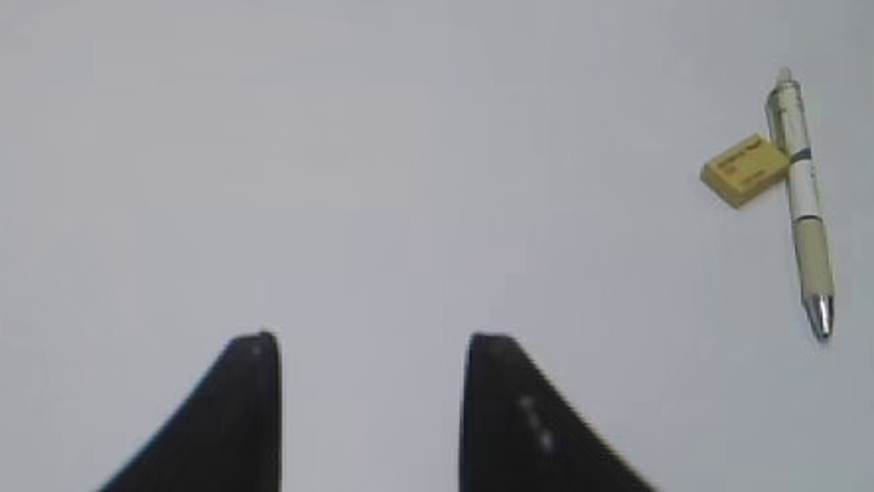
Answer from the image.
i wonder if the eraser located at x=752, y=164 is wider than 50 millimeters no
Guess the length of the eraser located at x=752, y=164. 3.4 centimeters
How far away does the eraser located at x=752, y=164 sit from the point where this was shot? 42.8 centimeters
